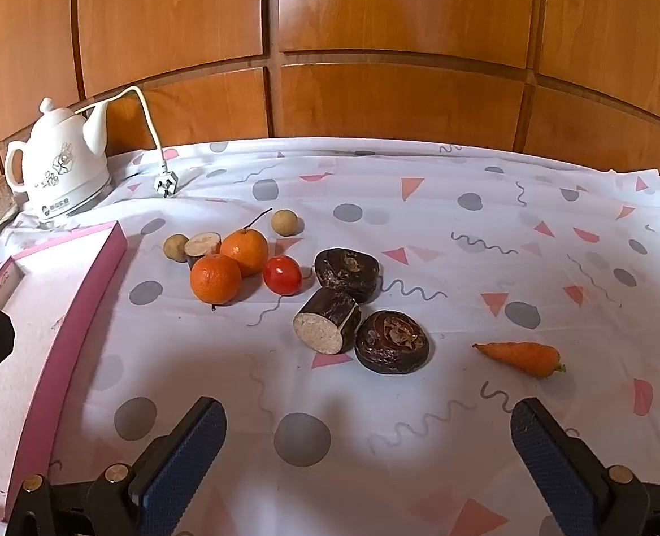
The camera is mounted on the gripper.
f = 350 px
Of point [585, 40] and point [212, 396], the more distant from the viewpoint is point [585, 40].
The distance from the camera to point [155, 295] is 10.3 in.
Point [338, 116] lies at roughly 19.2 in from the camera.
From the lens, point [290, 375] is about 7.9 in away.
